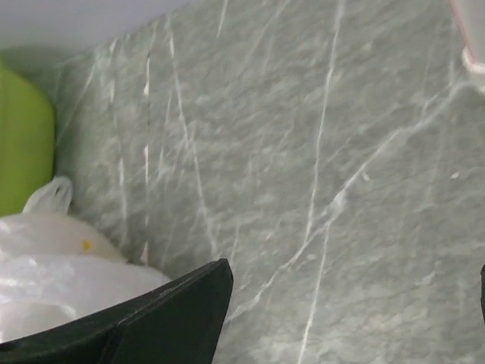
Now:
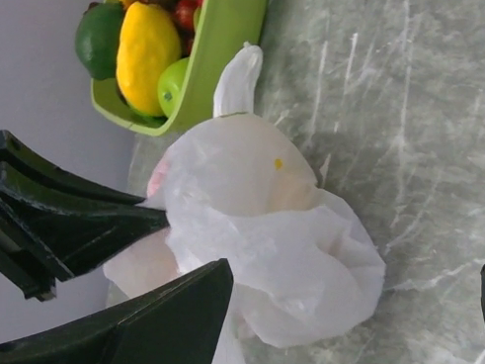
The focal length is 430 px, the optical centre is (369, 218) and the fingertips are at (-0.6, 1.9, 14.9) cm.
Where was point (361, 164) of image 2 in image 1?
[176, 239]
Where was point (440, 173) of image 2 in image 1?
[238, 220]
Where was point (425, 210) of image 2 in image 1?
[235, 250]
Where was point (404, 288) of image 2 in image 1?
[237, 315]
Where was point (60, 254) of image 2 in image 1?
out of view
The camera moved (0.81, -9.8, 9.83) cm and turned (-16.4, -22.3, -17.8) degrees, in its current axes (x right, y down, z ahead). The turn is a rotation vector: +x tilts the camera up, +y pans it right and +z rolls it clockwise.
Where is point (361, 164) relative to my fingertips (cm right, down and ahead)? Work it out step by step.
Same point in image 1: (176, 239)
Lens distortion: small
With the camera's turn undone = (176, 239) rotated by (16.4, 22.3, 17.8) degrees = (371, 85)
Shift in y = 85 - 164 = -79 px
Pixels from centre = 85 - 218 = -133 px
Depth = (focal length * move down - pixels from centre * move ahead) / shift = (430 * (-9.8) - (-133) * 9.83) / (-79) = (-4214 - (-1307.39)) / (-79) = -2906.61 / (-79) = 36.8 cm
Right of the camera = (x - centre x) * depth / focal length = (361 - 369) * 36.8 / 430 = -0.7 cm
Down from the camera = (y - centre y) * depth / focal length = (164 - 218) * 36.8 / 430 = -4.6 cm
From the fingertips = (right, down, depth) - fingertips = (-0.7, -4.6, 36.8) - (-0.6, 1.9, 14.9) = (-0.1, -6.5, 21.9) cm
Would the fingertips close on that exact spot? no
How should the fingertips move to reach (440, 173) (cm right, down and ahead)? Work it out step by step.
Same point in image 1: (238, 220)
Lens distortion: small
With the camera's turn undone = (238, 220) rotated by (16.4, 22.3, 17.8) degrees = (431, 81)
Shift in y = 81 - 173 = -92 px
Pixels from centre = 81 - 218 = -137 px
Depth = (focal length * move down - pixels from centre * move ahead) / shift = (430 * (-9.8) - (-137) * 9.83) / (-92) = (-4214 - (-1346.71)) / (-92) = -2867.29 / (-92) = 31.2 cm
Right of the camera = (x - centre x) * depth / focal length = (440 - 369) * 31.2 / 430 = 5.2 cm
Down from the camera = (y - centre y) * depth / focal length = (173 - 218) * 31.2 / 430 = -3.3 cm
From the fingertips = (right, down, depth) - fingertips = (5.2, -3.3, 31.2) - (-0.6, 1.9, 14.9) = (5.8, -5.2, 16.3) cm
Would the fingertips close on that exact spot? no
